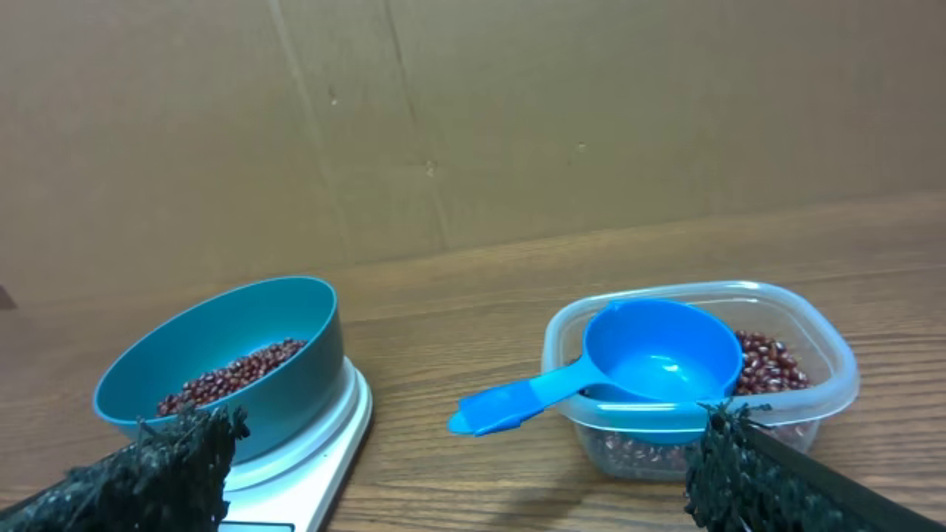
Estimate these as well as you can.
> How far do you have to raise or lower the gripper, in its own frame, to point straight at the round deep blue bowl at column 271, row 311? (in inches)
down: 5.6 in
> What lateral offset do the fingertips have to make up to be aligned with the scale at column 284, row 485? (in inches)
left: 4.8 in
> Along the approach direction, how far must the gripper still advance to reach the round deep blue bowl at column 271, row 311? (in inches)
11.5 in
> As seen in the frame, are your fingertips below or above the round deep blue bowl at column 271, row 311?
below
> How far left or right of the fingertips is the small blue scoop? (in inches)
right: 5.0 in
